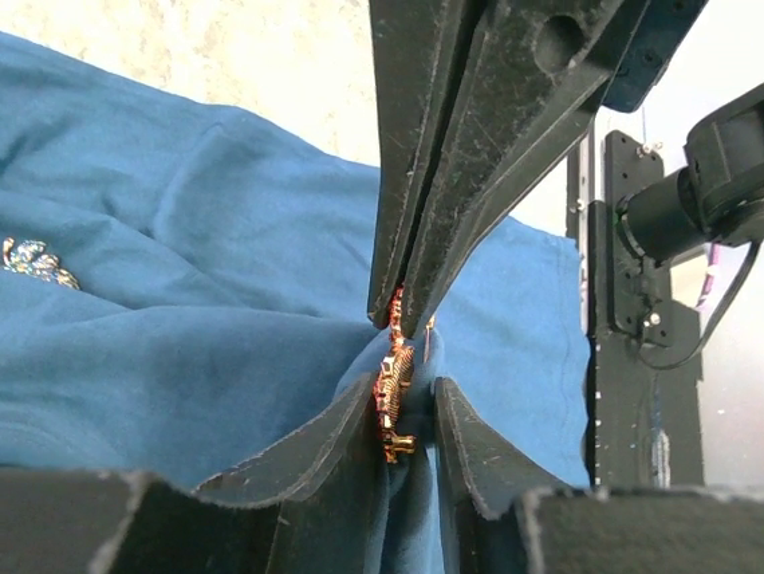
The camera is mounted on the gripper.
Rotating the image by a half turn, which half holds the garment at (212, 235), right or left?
right

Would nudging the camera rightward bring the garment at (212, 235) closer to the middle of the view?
no

